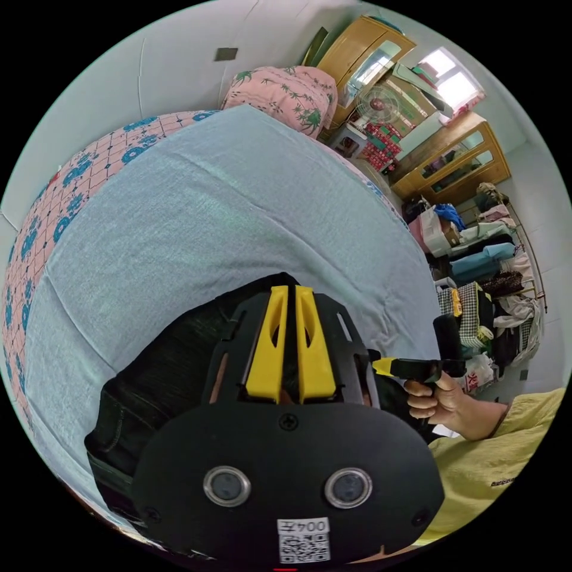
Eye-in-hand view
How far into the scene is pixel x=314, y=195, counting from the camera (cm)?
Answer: 29.1 centimeters
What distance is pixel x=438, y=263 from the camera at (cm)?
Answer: 201.5 centimeters
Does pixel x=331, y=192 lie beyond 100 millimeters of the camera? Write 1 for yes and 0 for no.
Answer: 1
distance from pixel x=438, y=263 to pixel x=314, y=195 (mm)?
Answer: 2916 millimeters
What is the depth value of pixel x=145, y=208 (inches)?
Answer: 6.4 inches
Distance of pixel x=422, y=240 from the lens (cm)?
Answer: 196.6 centimeters
